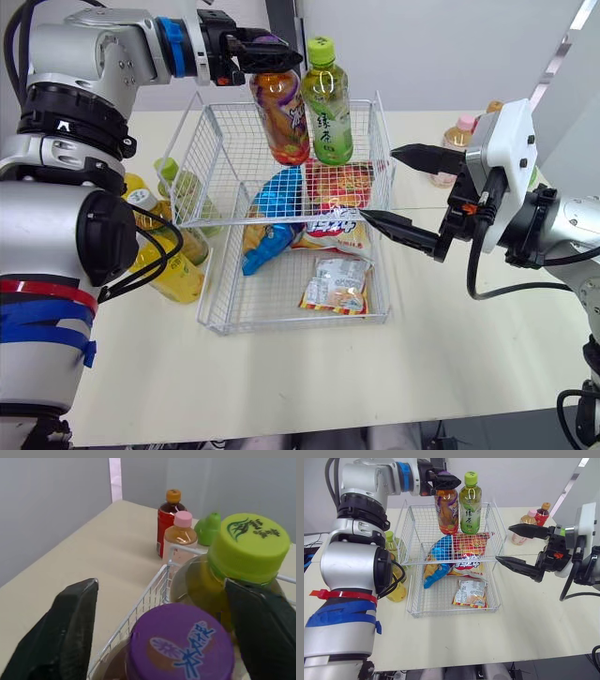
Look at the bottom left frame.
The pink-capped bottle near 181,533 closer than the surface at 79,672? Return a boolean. false
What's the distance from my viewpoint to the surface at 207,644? about 3 in
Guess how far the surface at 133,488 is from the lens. about 35 in
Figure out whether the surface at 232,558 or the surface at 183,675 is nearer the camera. the surface at 183,675
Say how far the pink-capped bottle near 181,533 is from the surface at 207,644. about 15 in
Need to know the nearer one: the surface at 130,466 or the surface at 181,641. the surface at 181,641
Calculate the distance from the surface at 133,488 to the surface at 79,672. about 35 in
